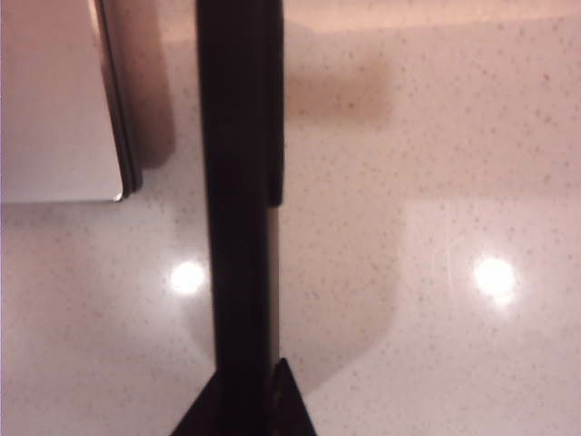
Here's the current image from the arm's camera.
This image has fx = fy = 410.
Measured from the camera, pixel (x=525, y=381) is 166 millimetres away.
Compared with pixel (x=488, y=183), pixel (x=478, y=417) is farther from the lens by 30 millimetres.
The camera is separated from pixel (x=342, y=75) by 136 millimetres.
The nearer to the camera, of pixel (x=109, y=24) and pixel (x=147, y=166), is pixel (x=109, y=24).
